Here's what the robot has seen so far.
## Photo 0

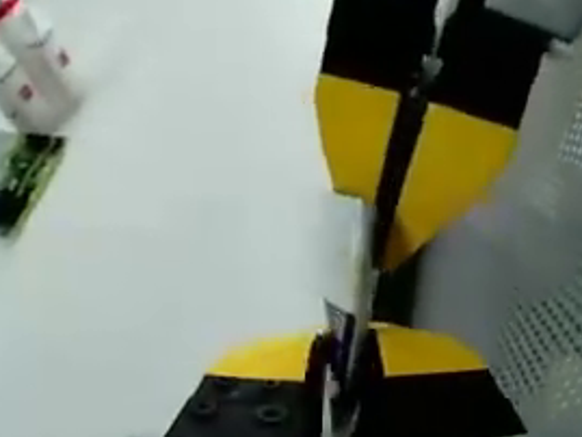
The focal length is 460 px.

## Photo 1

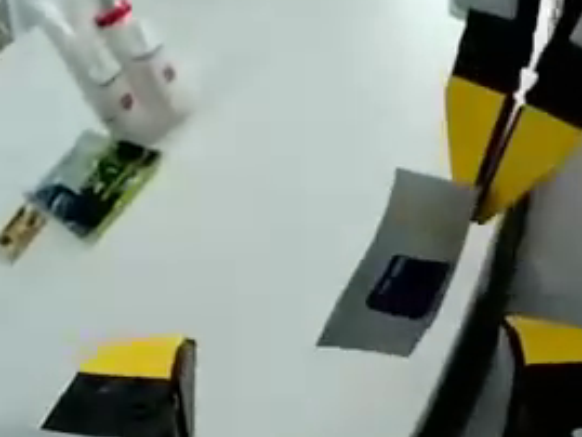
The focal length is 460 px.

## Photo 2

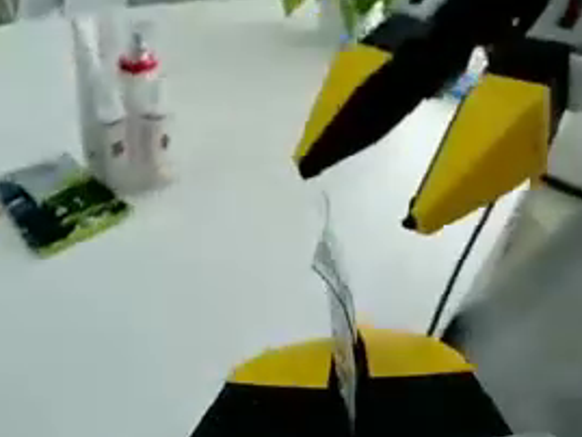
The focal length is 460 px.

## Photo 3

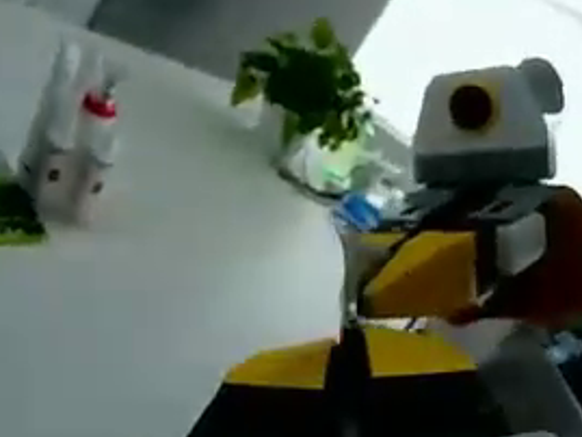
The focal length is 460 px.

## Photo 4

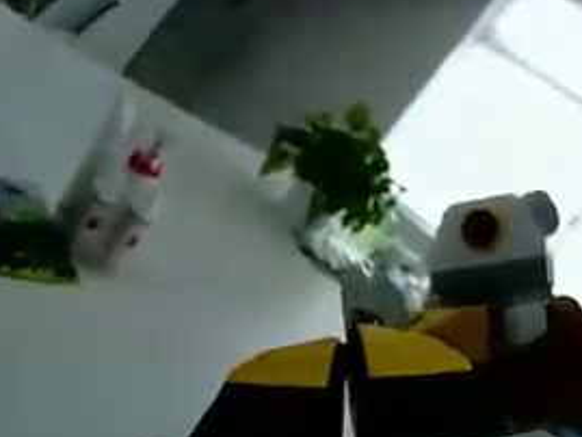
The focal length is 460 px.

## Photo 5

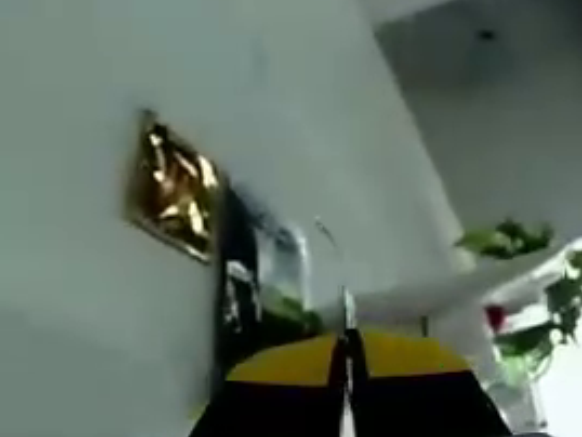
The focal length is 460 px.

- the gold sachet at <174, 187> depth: 219 millimetres
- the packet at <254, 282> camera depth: 261 millimetres
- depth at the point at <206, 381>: 206 millimetres
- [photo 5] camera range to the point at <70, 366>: 142 millimetres
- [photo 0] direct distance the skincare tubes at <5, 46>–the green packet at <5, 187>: 132 millimetres
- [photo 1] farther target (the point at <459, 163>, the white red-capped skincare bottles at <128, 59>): the white red-capped skincare bottles at <128, 59>
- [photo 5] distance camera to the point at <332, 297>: 370 millimetres
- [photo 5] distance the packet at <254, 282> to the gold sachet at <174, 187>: 74 millimetres
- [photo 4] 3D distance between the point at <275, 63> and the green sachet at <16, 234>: 2946 millimetres
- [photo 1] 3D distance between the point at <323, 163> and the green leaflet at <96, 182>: 227 millimetres
